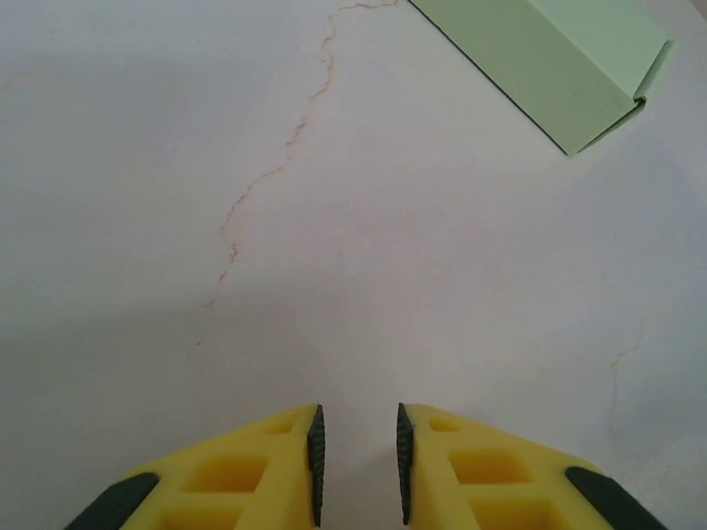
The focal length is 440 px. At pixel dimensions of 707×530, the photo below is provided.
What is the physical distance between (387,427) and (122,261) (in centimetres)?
9.3

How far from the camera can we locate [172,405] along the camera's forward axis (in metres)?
0.113

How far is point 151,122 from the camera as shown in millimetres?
146

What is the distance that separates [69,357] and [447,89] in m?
0.199

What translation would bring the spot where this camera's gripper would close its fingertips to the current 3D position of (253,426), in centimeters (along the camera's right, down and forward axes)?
(-2.0, -0.5, -1.4)

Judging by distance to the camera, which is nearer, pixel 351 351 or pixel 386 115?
pixel 351 351

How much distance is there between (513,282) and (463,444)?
4.82 inches

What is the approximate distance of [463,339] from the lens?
0.522 feet

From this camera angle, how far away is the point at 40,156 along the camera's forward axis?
12.6cm

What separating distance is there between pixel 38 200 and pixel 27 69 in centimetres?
4.9

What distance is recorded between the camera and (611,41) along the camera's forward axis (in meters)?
0.224

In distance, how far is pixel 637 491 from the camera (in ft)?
0.529

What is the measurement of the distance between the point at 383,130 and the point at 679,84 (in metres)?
0.314

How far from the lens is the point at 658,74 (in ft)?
0.754

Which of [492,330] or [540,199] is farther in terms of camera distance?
[540,199]

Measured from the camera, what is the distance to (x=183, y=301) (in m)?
0.125

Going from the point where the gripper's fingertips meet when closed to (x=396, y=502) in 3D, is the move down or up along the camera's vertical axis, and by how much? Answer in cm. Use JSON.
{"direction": "down", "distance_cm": 3.4}

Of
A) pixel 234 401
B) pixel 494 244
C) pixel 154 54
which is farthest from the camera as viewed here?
pixel 494 244

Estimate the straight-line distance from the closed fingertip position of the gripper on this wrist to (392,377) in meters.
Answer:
0.049

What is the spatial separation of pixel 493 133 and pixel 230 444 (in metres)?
0.199

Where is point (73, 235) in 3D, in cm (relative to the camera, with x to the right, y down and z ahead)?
(-7.9, -0.8, 12.1)

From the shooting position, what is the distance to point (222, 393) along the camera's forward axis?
119 millimetres

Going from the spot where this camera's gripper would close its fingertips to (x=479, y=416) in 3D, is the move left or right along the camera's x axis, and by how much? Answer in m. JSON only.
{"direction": "right", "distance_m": 0.042}

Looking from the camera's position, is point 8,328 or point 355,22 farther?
point 355,22

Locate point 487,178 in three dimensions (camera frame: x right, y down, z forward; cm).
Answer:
(6.3, -4.0, 20.3)

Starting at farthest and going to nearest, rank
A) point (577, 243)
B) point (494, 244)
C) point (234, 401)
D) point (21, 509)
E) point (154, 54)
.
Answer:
point (577, 243)
point (494, 244)
point (154, 54)
point (234, 401)
point (21, 509)

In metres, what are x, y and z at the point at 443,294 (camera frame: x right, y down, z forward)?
(0.034, 0.011, 0.164)
